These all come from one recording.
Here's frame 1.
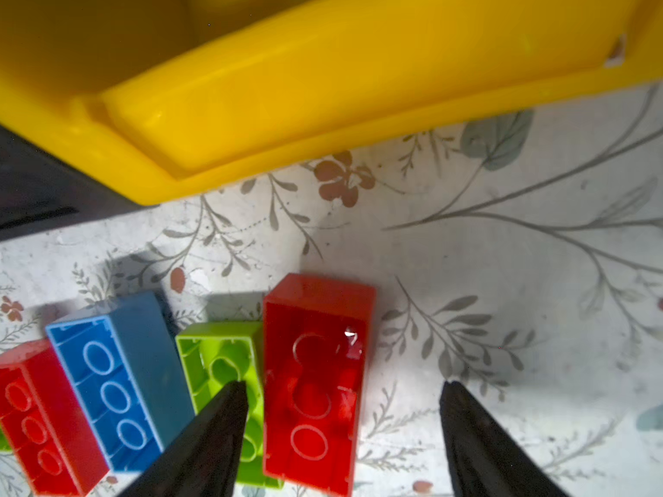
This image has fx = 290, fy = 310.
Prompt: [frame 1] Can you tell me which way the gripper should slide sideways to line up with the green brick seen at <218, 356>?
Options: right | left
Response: left

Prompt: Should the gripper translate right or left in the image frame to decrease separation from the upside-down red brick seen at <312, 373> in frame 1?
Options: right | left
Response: left

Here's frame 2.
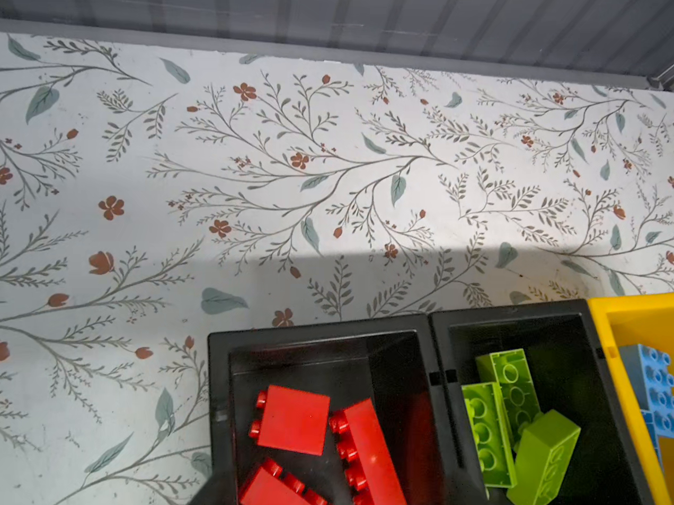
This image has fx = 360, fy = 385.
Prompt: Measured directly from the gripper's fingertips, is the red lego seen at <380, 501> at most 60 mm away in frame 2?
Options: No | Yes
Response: No

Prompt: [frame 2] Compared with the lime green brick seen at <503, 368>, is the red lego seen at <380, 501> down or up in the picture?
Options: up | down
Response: down

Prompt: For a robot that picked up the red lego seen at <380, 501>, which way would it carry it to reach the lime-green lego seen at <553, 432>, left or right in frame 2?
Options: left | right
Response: right

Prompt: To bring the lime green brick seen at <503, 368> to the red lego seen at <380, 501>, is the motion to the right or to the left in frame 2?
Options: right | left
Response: left

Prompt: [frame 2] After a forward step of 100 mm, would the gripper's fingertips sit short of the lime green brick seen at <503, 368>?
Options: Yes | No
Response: Yes

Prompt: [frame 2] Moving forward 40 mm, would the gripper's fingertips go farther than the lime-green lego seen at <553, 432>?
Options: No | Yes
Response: No

